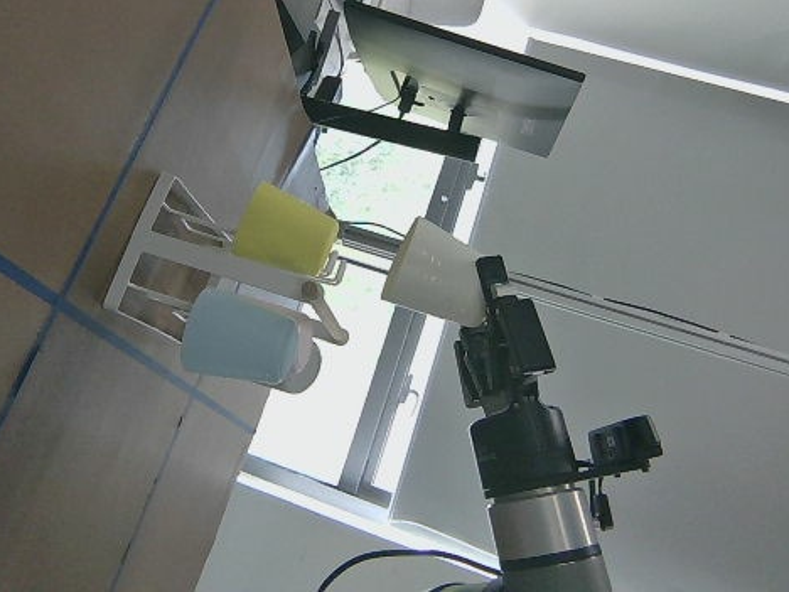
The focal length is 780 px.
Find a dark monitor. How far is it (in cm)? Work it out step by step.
Pixel: (515, 98)
Edge pixels: (358, 51), (565, 117)
Apparent span = √((565 − 358)² + (117 − 51)²) = 217 px
True span ≈ 31.2 cm
Depth = focal length × true span ÷ apparent span = 780 × 31.2 ÷ 217 = 112.1 cm
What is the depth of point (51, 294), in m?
0.593
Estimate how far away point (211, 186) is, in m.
0.840
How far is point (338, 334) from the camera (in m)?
0.831
